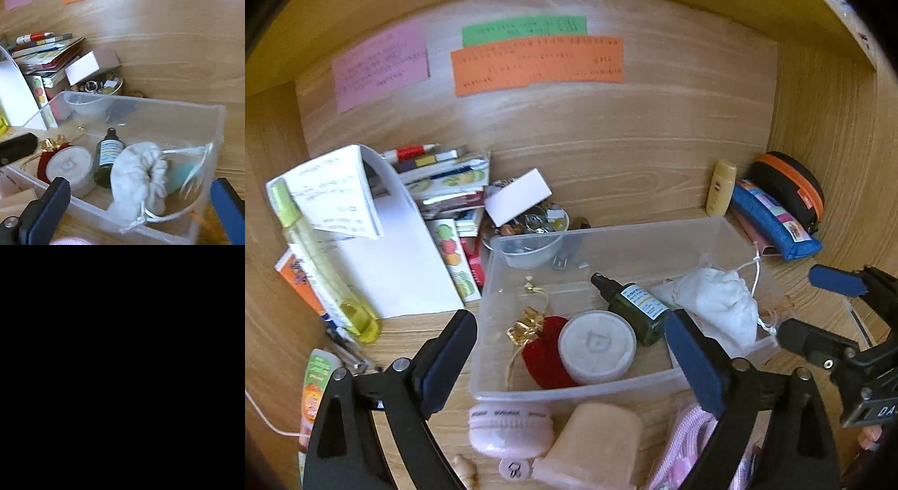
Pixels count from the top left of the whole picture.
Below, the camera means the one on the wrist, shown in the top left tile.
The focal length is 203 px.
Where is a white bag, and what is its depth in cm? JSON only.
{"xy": [139, 178], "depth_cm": 15.4}
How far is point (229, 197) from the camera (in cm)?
8.7
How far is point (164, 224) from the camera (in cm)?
19.9
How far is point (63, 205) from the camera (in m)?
0.09
